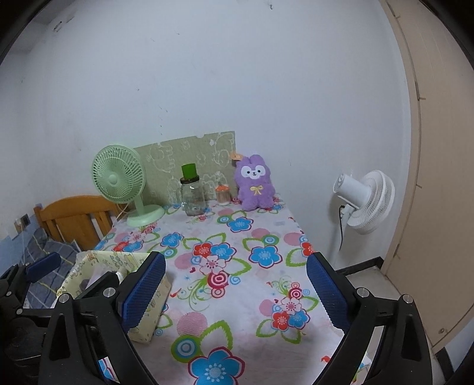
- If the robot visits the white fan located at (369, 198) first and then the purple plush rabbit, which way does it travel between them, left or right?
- Left
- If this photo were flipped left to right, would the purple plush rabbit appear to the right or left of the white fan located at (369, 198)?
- Right
